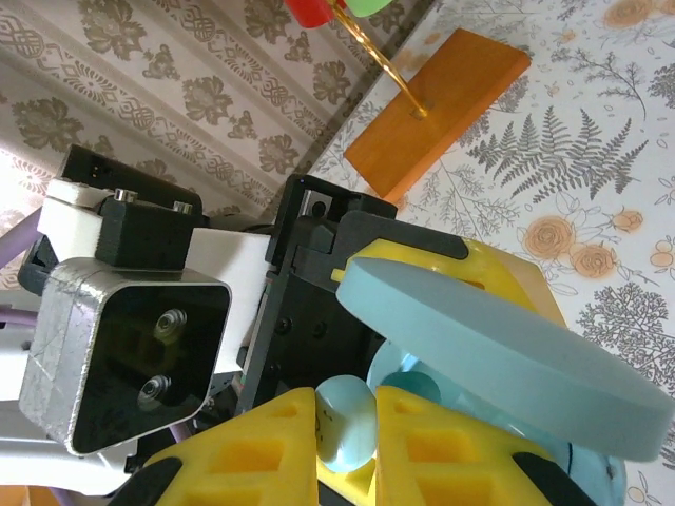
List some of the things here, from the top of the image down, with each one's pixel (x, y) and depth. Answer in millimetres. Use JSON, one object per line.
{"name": "wooden stand", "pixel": [469, 71], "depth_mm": 465}
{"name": "light blue pot", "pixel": [602, 478], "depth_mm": 71}

